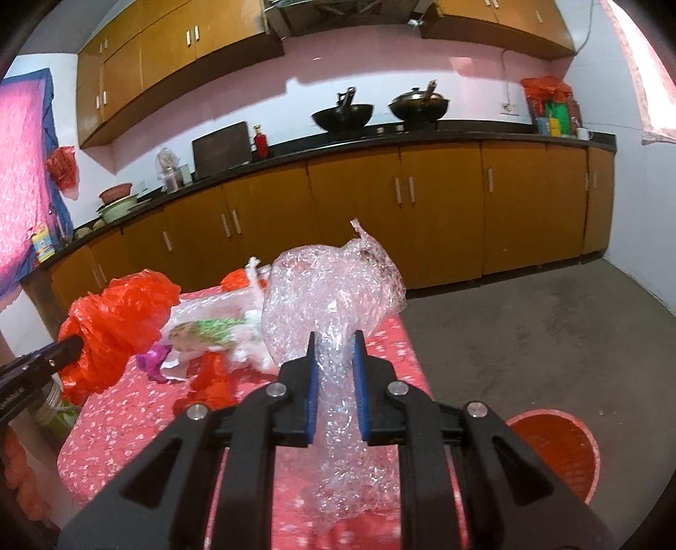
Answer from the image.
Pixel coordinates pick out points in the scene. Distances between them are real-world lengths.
Query: How far is the spot at pixel (500, 282) away from the spot at pixel (340, 177)? Reply in plain English.
Result: About 98.3 centimetres apart.
Query: How far is the spot at pixel (204, 95) away from the spot at pixel (200, 243)? Reply in plain English.
Result: About 108.7 centimetres apart.
Query: How far is the spot at pixel (119, 321) away from the spot at pixel (218, 438)? Reply in plain English.
Result: About 14.8 centimetres apart.
Query: Give me the range from the camera to the spot at pixel (204, 95). Reply in plain English.
Result: Roughly 126.6 centimetres from the viewpoint.
Query: For this image, determine the depth of the spot at pixel (340, 177). Reply in plain English.
Result: Close to 99.3 centimetres.
Query: Determine whether the spot at pixel (200, 243) is located at a distance greater than 200 centimetres from the camera. Yes or no?
Result: no
Query: Which object has the greater depth, the spot at pixel (119, 321) or the spot at pixel (218, 438)? Reply in plain English.
Result: The spot at pixel (119, 321) is the farther one.
